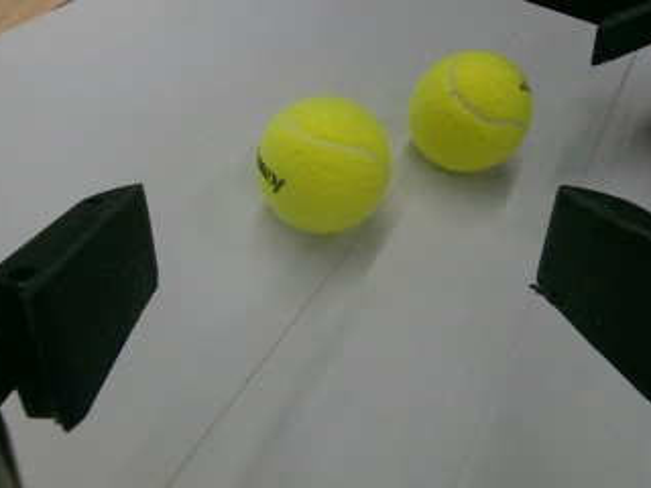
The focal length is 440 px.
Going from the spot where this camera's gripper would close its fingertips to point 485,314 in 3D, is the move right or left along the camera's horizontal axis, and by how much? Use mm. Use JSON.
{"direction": "right", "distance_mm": 76}

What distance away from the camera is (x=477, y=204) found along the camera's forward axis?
26.0 centimetres

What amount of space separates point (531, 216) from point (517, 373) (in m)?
0.099

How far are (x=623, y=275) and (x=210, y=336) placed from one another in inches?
6.45

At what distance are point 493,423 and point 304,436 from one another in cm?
8.1

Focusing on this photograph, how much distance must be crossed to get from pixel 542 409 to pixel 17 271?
0.204 metres

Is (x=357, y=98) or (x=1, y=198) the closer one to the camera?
(x=1, y=198)

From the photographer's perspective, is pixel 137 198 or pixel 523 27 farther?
pixel 523 27

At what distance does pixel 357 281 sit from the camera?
0.729 feet

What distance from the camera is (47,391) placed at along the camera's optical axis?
0.216 ft

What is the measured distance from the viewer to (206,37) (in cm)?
33.2

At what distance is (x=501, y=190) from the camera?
0.270 m

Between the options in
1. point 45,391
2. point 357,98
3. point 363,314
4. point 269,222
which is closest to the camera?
point 45,391

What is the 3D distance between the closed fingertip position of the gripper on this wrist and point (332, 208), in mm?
90

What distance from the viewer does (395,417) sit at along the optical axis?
0.610ft

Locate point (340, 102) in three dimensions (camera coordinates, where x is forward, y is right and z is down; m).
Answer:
(0.204, 0.007, -0.065)

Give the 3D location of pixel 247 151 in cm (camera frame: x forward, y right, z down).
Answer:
(26.7, -4.7, -5.6)

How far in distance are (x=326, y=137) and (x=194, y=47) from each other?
19.2 cm

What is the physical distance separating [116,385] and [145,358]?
0.015 m

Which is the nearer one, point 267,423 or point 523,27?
point 267,423

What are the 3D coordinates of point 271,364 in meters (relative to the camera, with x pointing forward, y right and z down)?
(0.193, -0.024, 0.053)

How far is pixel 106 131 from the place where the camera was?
10.45 inches

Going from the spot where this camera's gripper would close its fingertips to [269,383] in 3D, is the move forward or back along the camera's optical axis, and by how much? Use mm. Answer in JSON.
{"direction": "forward", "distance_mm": 81}

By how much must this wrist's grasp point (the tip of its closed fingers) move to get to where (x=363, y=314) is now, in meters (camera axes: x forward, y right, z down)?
(0.104, 0.015, 0.038)

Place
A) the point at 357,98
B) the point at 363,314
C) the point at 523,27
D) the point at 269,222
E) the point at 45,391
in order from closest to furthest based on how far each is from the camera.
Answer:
the point at 45,391, the point at 363,314, the point at 269,222, the point at 357,98, the point at 523,27

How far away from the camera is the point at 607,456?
18.5cm

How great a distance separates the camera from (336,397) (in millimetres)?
188
